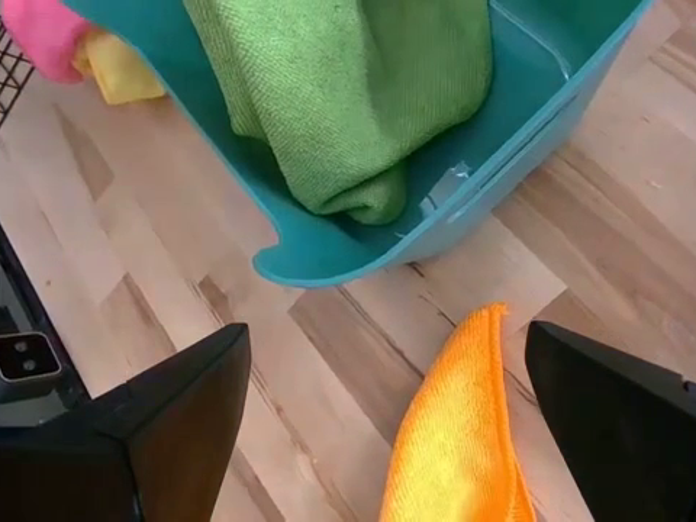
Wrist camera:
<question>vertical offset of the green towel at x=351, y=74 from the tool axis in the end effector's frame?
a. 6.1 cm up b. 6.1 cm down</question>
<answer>a</answer>
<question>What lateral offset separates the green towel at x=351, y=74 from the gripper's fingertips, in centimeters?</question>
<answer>1.0 cm to the left</answer>
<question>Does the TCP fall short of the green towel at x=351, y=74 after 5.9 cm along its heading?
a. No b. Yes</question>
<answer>b</answer>
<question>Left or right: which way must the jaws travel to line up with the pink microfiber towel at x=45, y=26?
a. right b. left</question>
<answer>b</answer>
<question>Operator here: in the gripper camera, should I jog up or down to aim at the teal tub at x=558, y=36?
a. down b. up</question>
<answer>b</answer>
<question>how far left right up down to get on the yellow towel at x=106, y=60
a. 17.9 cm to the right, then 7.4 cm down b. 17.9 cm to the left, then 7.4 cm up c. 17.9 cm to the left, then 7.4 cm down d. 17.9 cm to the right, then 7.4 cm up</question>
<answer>b</answer>
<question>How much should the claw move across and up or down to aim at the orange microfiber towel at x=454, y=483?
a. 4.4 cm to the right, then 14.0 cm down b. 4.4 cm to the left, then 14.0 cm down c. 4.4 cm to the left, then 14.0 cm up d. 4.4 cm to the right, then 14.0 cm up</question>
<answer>a</answer>
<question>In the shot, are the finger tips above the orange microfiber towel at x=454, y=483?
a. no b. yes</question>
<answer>b</answer>
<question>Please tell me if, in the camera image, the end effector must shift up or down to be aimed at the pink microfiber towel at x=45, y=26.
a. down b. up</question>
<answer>b</answer>
